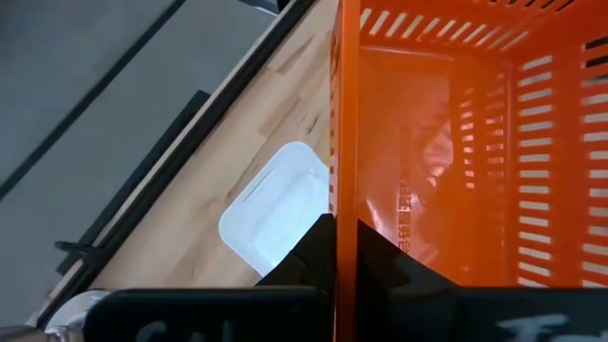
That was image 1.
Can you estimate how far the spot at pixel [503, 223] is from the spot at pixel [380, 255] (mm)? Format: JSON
{"value_mm": 180}
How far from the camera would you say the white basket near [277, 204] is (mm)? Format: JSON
{"value_mm": 352}
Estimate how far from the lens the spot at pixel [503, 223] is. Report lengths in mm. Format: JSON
{"value_mm": 209}
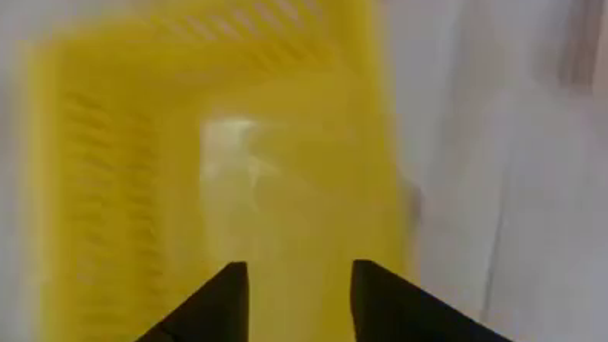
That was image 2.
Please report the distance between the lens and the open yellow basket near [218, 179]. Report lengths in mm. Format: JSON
{"value_mm": 216}
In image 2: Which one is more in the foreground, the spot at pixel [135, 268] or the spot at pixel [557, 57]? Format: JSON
{"value": "spot at pixel [135, 268]"}
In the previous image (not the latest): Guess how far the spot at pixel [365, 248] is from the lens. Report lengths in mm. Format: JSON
{"value_mm": 77}
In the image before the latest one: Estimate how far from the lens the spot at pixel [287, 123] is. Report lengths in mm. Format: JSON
{"value_mm": 512}
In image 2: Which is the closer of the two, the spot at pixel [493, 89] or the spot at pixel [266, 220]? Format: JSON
{"value": "spot at pixel [266, 220]"}
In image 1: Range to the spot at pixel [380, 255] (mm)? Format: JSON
{"value_mm": 72}
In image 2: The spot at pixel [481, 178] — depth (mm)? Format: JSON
{"value_mm": 275}
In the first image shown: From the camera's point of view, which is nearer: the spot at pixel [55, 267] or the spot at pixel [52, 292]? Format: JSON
{"value": "spot at pixel [52, 292]"}
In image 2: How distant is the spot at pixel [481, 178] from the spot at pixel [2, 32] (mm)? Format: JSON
{"value_mm": 250}
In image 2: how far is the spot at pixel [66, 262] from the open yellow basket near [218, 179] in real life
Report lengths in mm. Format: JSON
{"value_mm": 75}
